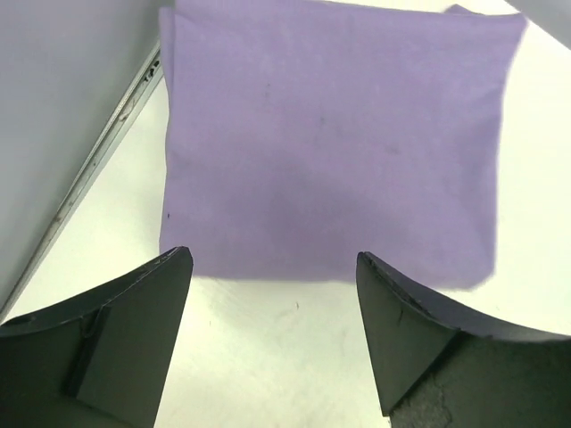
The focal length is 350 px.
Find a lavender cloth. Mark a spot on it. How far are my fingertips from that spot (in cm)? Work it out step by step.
Where the fingertips would meet: at (270, 257), depth: about 14.9 cm
Lavender cloth: at (334, 128), depth: about 28.5 cm
Ahead = object depth - fingertip depth = 28.5 - 14.9 = 13.6 cm
Right of the fingertips: about 4.7 cm
Down from the fingertips: about -8.9 cm
Distance = sqrt(ahead^2 + right^2 + down^2) = sqrt(13.6^2 + 4.7^2 + (-8.9)^2) = 16.9 cm
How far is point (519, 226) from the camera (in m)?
0.29
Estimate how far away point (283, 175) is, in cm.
28.5
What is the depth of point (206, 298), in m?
0.29
